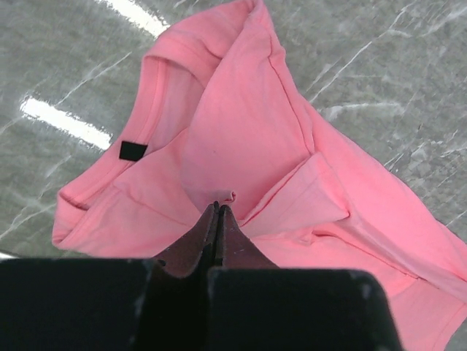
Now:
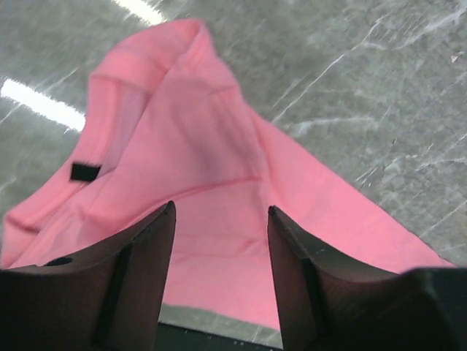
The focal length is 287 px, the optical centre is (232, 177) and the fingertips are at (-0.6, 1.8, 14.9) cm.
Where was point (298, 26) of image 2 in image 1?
[330, 14]
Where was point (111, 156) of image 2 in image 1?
[156, 135]
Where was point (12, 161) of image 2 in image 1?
[68, 139]
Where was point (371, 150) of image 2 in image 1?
[397, 135]
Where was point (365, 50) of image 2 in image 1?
[392, 37]
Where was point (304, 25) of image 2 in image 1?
[335, 14]
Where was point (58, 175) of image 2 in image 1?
[108, 154]
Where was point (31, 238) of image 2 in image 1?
[81, 215]
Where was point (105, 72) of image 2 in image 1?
[156, 54]
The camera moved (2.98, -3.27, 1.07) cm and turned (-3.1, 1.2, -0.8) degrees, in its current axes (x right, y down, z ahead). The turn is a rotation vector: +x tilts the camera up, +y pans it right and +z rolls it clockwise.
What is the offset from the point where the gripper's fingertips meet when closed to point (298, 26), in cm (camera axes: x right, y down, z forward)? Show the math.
In image 1: (330, 14)
Lens distortion: small
With the camera's turn undone = (330, 14) rotated by (3.1, -1.2, 0.8) degrees = (329, -5)
Parallax in x = 329 − 298 = 31 px
Pixels from centre = 329 − 232 = 97 px
Depth = (focal length × move right − pixels from centre × move ahead) / parallax = (287 × 2.98 − 97 × 1.07) / 31 = (855.26 − 103.79) / 31 = 751.47 / 31 = 24.2 cm
Right of the camera ≈ 5.7 cm
Down from the camera ≈ -12.8 cm
From the fingertips = (right, down, depth) − fingertips = (5.7, -12.8, 24.2) − (-0.6, 1.8, 14.9) = (6.3, -14.6, 9.3) cm
Would the fingertips close on that exact spot? no
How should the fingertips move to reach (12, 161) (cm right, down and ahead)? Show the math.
In image 1: (68, 139)
Lens distortion: small
With the camera's turn undone = (68, 139) rotated by (3.1, -1.2, 0.8) degrees = (59, 120)
Parallax in x = 59 − 12 = 47 px
Pixels from centre = 59 − 232 = -173 px
Depth = (focal length × move right − pixels from centre × move ahead) / parallax = (287 × 2.98 − (-173) × 1.07) / 47 = (855.26 − (-185.11)) / 47 = 1040.37 / 47 = 22.1 cm
Right of the camera ≈ -17.2 cm
Down from the camera ≈ -1.3 cm
From the fingertips = (right, down, depth) − fingertips = (-17.2, -1.3, 22.1) − (-0.6, 1.8, 14.9) = (-16.6, -3.1, 7.2) cm
Would the fingertips close on that exact spot? no
